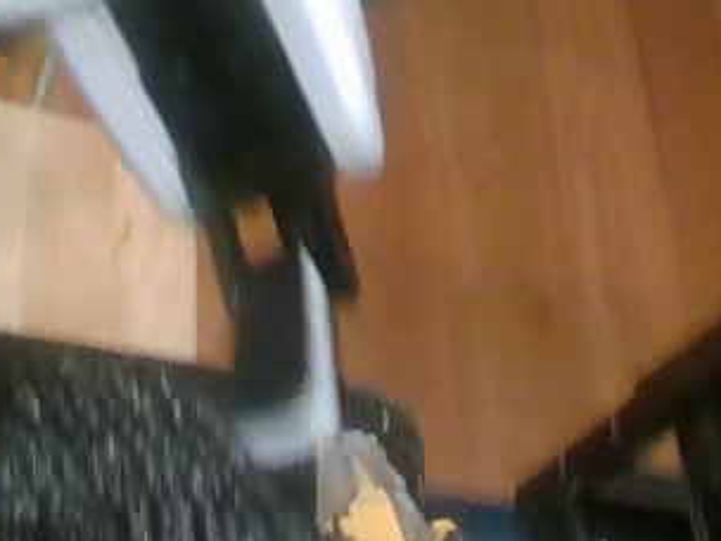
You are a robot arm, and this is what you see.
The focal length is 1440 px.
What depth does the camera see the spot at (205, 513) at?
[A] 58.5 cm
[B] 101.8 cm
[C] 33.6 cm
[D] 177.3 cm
[A] 58.5 cm

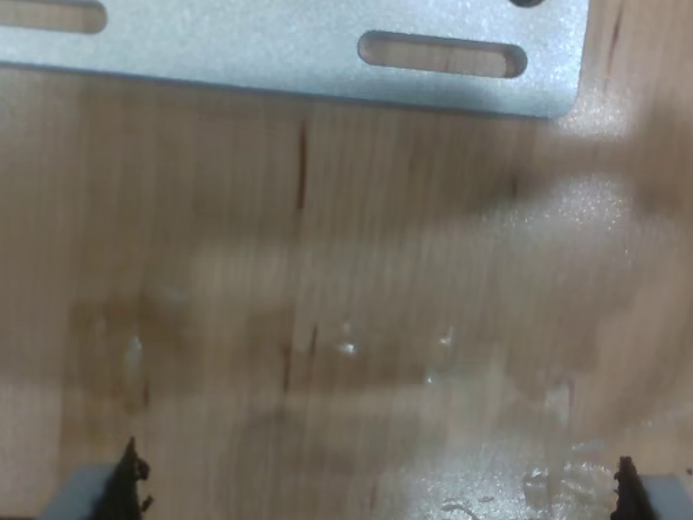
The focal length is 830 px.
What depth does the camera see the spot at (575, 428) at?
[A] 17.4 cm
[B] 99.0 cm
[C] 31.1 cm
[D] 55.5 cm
[A] 17.4 cm

